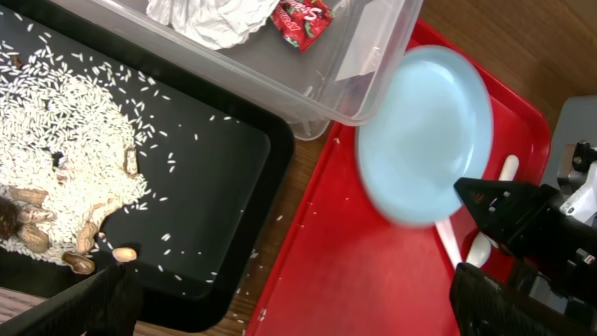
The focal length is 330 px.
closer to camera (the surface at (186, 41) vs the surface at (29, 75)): The surface at (186, 41)
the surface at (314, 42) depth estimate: 303 millimetres
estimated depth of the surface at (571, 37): 461 millimetres
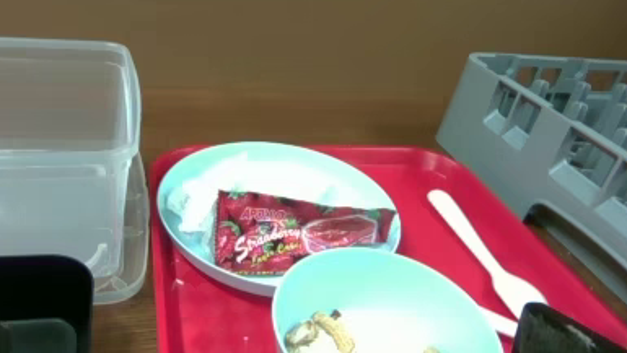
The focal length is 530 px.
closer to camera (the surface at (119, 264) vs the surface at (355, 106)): The surface at (119, 264)
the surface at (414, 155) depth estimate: 536 millimetres
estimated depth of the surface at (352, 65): 668 millimetres
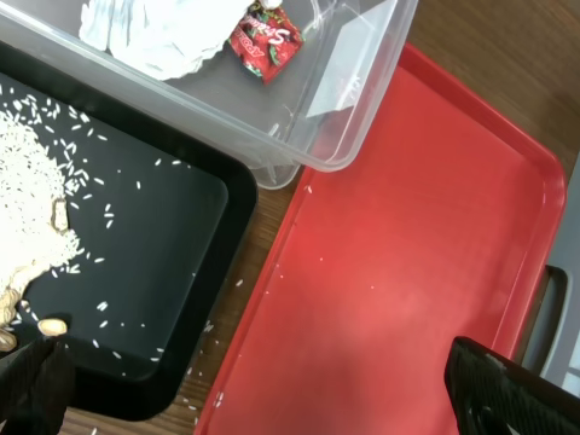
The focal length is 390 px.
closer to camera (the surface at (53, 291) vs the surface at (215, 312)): The surface at (53, 291)
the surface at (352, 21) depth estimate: 296 millimetres
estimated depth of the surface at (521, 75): 442 millimetres
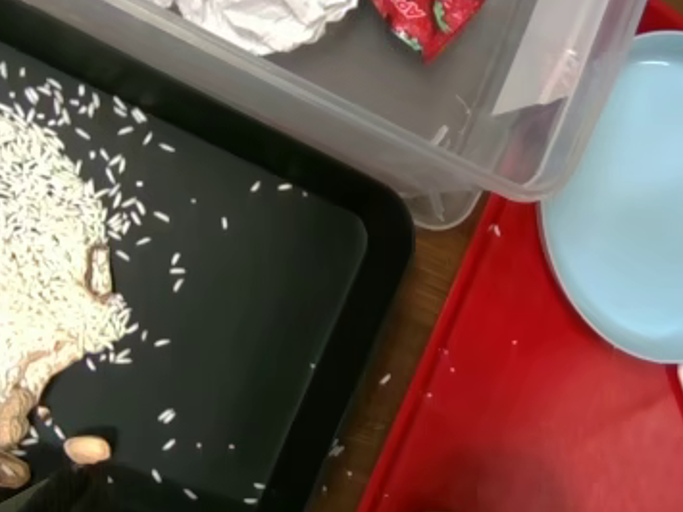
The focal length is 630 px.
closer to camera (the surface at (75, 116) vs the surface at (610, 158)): The surface at (75, 116)
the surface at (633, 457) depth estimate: 346 millimetres
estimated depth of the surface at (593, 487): 339 millimetres
